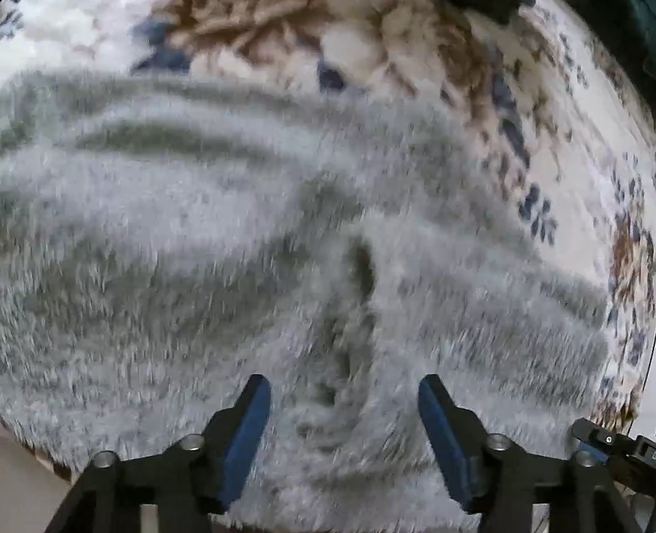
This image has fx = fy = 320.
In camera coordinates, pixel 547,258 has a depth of 24.6 cm.
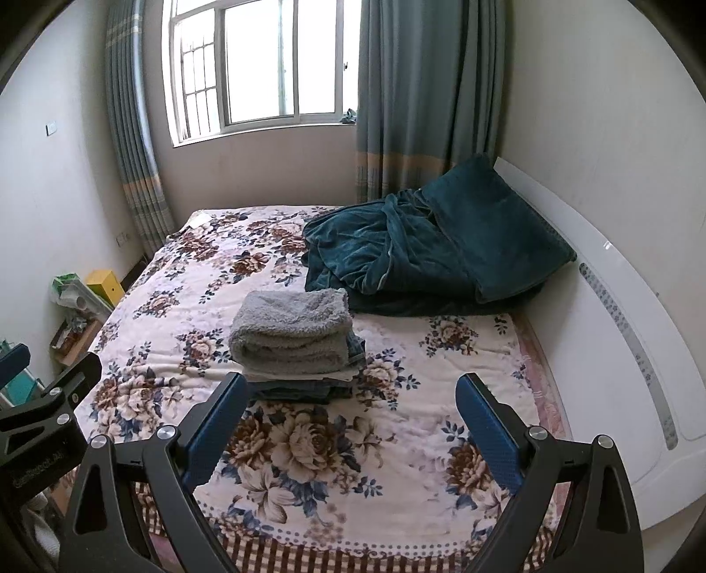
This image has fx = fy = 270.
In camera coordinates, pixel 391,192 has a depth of 152.8 cm.
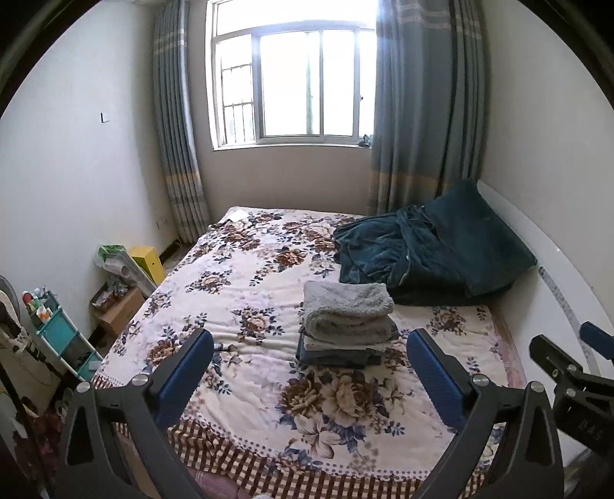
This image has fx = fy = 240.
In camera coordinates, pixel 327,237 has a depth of 137.8 cm.
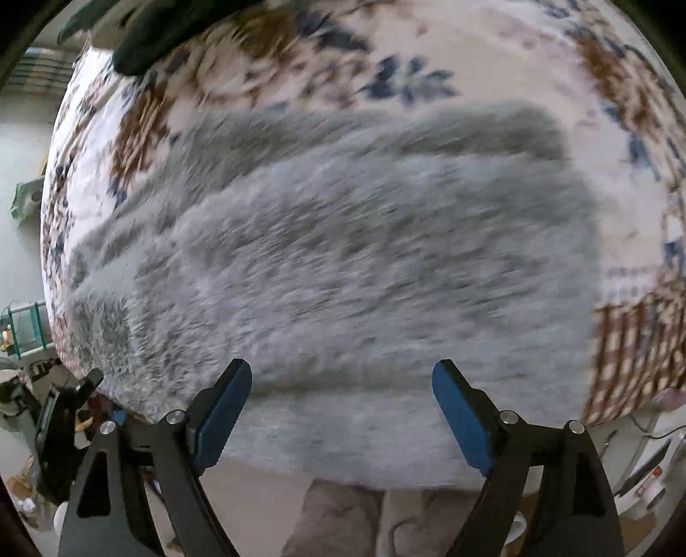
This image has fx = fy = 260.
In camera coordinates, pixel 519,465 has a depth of 4.7 cm.
